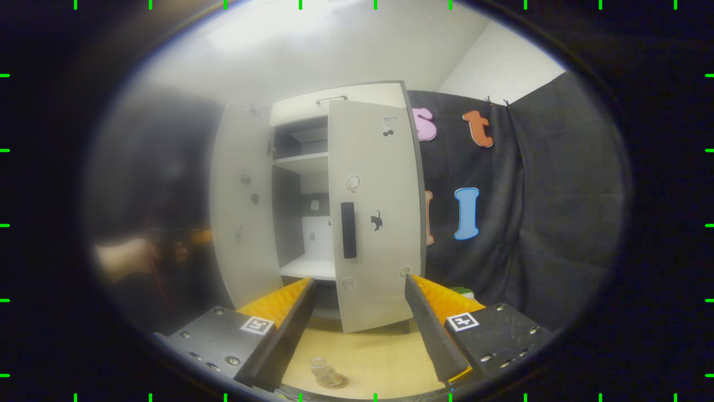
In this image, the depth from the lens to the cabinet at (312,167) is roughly 69.3 cm.
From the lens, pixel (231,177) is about 36.7 cm away.
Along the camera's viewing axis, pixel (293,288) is 12.3 cm out.
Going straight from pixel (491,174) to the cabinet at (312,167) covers 95.3 cm.
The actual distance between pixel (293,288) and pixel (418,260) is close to 45.2 cm.
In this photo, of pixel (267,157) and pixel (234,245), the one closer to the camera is pixel (234,245).
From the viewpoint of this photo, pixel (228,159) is 35.0 cm away.
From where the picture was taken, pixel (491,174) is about 80.2 cm away.
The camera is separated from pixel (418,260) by 49.3 cm.
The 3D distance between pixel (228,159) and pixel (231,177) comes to 5.1 cm.
